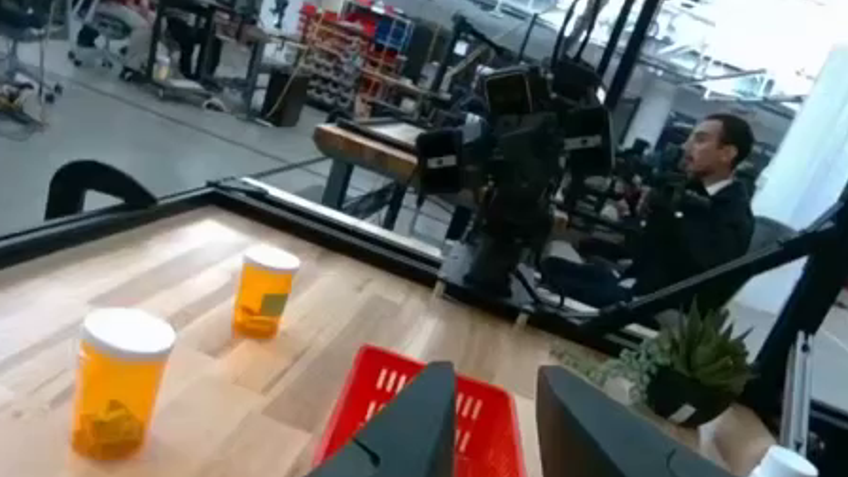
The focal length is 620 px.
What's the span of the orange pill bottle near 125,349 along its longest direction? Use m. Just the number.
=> 0.082
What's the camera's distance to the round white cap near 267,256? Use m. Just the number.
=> 0.494
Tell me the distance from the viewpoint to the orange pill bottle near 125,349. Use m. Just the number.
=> 0.306
